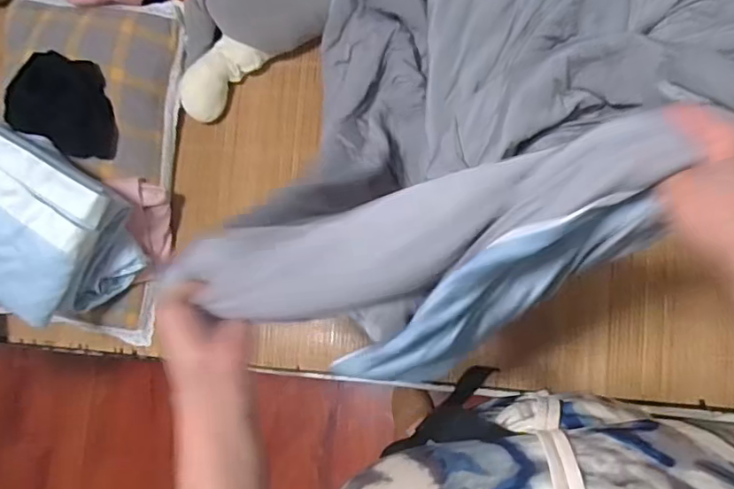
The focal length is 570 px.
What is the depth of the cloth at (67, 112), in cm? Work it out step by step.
Edge pixels: (3, 112), (114, 113)
Actual size ~ 17.8 cm
Size in pixels = sqrt((114 - 3)**2 + (113 - 112)**2) = 111 px
Distance from the camera = focal length * actual size / size in pixels = 570 * 17.8 / 111 = 91.4 cm
